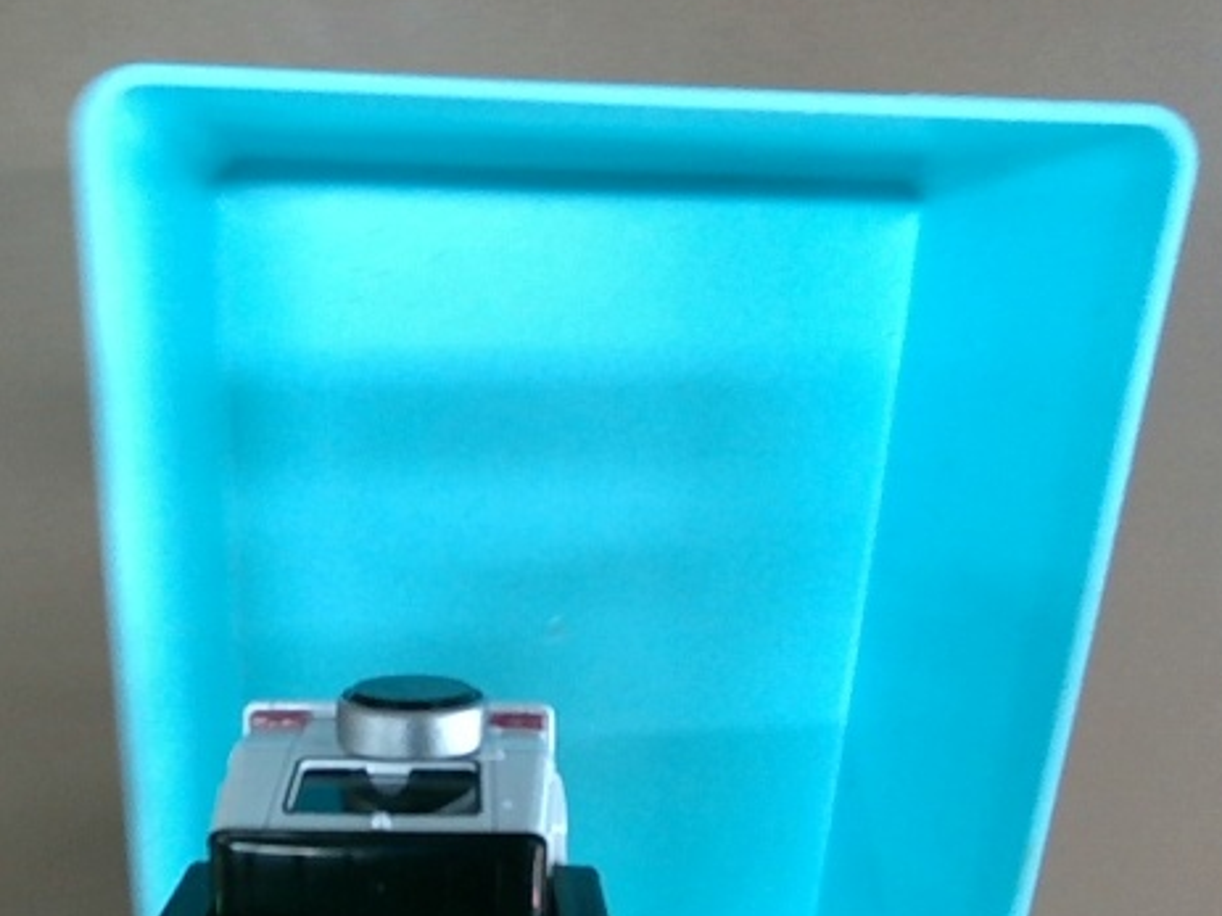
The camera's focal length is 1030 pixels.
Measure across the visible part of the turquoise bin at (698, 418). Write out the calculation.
Physical span ≈ 24.5 cm
Opposite edges: (97, 395), (1095, 612)
Apparent span = √((1095 − 97)² + (612 − 395)²) = 1021 px
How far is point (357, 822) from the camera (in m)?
0.129
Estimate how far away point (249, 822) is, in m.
0.129
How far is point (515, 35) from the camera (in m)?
0.298
